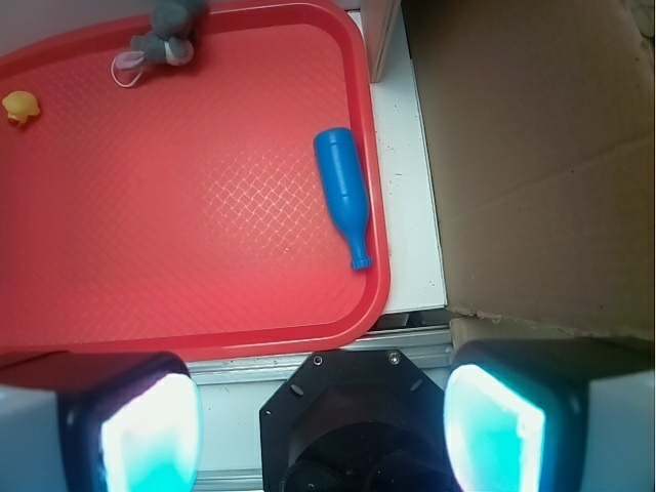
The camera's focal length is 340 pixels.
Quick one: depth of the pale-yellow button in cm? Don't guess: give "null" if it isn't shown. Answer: null
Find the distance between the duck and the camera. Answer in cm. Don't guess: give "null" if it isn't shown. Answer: 28.6
